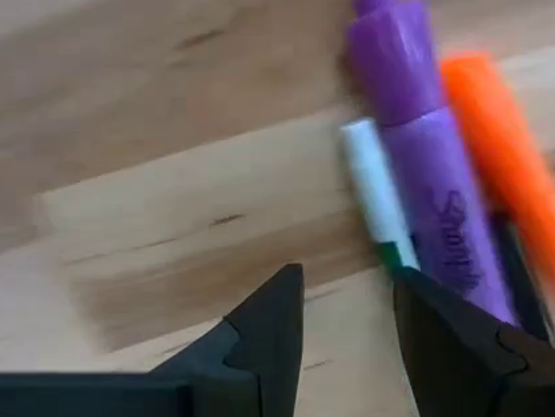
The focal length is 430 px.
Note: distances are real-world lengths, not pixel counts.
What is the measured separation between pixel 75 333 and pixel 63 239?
1.02 inches

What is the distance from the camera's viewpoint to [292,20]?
10.0 cm

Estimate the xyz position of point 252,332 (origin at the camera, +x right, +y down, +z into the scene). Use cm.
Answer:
(-0.4, 2.0, 6.9)

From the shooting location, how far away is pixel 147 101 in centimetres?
10.3

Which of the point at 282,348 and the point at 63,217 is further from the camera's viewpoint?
the point at 63,217

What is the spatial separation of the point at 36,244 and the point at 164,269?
3.0 centimetres

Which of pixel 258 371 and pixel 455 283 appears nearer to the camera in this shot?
pixel 258 371

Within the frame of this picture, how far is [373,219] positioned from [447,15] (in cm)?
5.3

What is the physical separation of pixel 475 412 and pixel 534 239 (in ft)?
0.22

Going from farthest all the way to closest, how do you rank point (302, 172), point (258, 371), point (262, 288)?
point (302, 172), point (262, 288), point (258, 371)

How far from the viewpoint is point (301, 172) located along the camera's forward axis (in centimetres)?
11.0

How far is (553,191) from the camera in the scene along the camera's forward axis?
109 millimetres

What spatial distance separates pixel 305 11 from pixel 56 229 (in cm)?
7.9

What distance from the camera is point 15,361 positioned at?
4.61 inches

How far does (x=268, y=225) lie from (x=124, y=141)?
0.131 ft

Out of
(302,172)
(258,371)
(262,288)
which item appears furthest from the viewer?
(302,172)

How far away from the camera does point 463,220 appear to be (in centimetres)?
10.1

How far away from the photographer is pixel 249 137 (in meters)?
0.11

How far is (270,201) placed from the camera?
111 mm

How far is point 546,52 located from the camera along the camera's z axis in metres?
0.11

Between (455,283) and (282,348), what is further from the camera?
(455,283)

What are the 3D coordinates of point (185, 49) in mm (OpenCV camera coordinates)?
(-21, -36, 101)

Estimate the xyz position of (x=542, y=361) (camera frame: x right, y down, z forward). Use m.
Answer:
(0.038, 0.022, 0.058)
